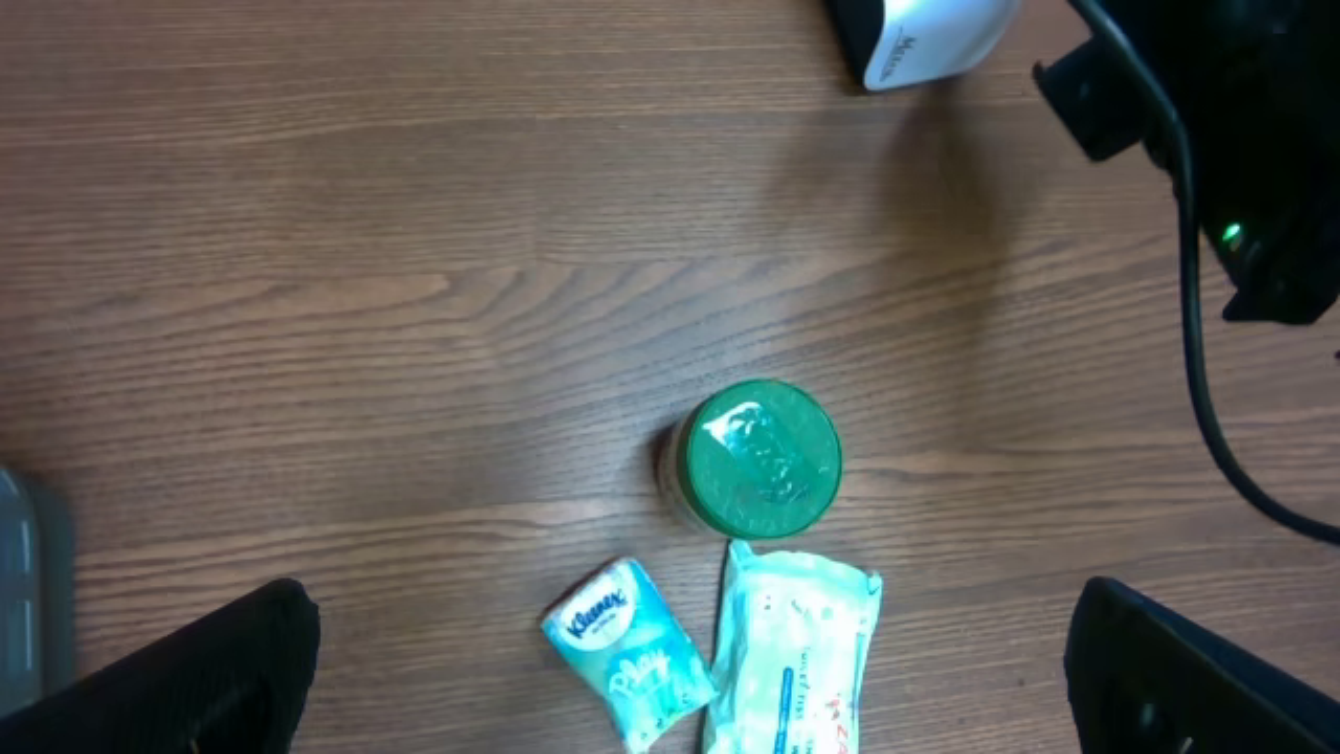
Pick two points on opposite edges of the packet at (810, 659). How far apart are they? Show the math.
Physical span ≈ 6.8 cm
Edge pixels: (719, 646), (864, 667)
Span in the image = sqrt((864 - 719)^2 + (667 - 646)^2) = 147 px
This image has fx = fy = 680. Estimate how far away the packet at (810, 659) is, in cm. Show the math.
Distance = focal length * physical span / span in the image = 680 * 6.8 / 147 = 31.5 cm
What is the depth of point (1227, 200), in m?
0.225
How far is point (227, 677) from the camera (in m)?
0.075
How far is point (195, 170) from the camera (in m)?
0.346
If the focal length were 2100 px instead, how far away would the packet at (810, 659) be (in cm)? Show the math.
Distance = focal length * physical span / span in the image = 2100 * 6.8 / 147 = 97.1 cm
